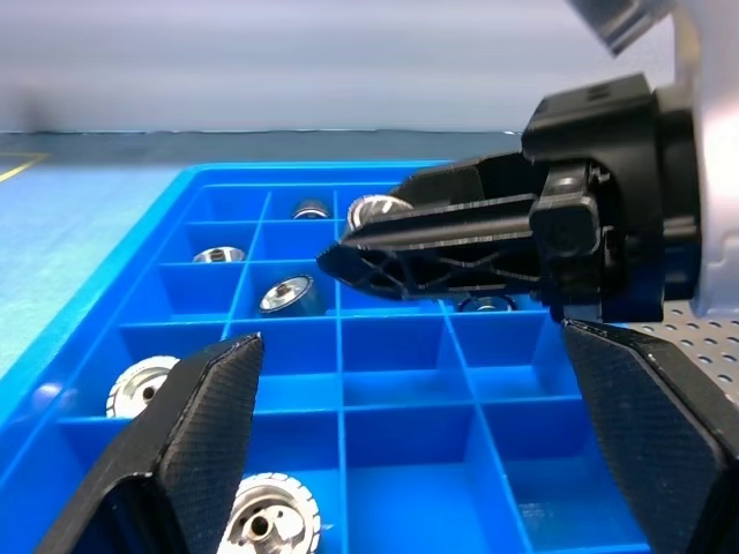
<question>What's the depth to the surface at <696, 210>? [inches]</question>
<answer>4.0</answer>
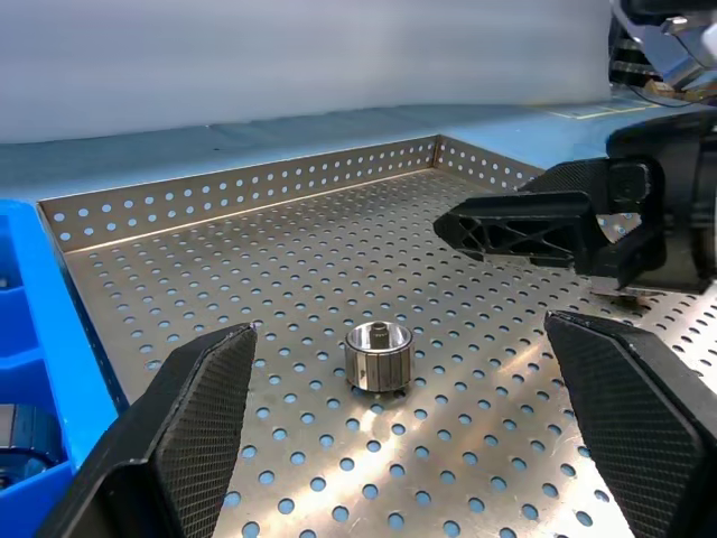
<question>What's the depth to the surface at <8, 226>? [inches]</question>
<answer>9.2</answer>
